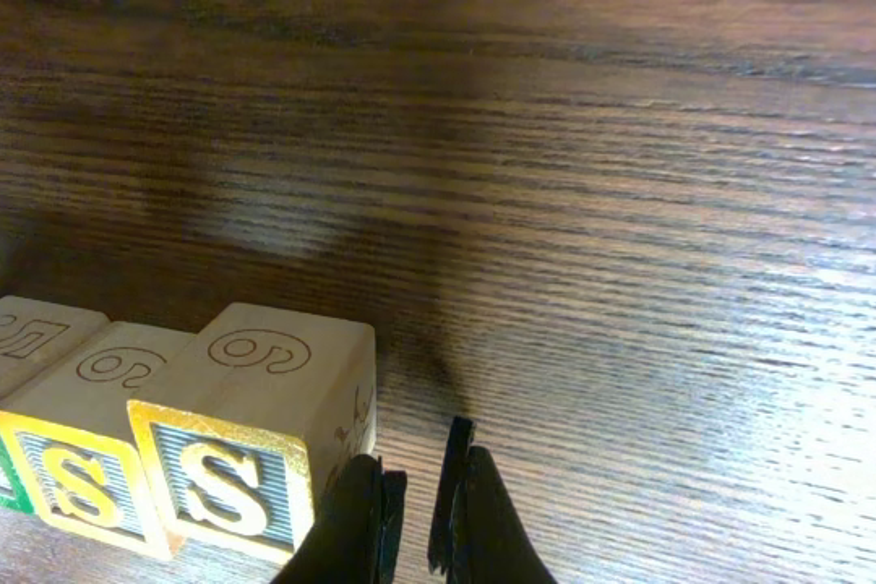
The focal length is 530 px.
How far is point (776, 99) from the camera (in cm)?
6.5
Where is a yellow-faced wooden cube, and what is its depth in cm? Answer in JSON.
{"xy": [62, 422], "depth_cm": 8.7}
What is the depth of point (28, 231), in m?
0.113
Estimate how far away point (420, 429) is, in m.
0.106
